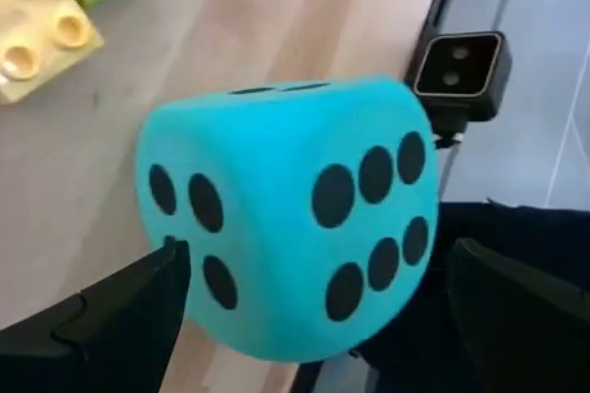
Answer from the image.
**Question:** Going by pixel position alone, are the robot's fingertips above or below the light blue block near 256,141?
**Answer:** Below.

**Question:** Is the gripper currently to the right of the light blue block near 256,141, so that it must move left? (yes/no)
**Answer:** Yes.

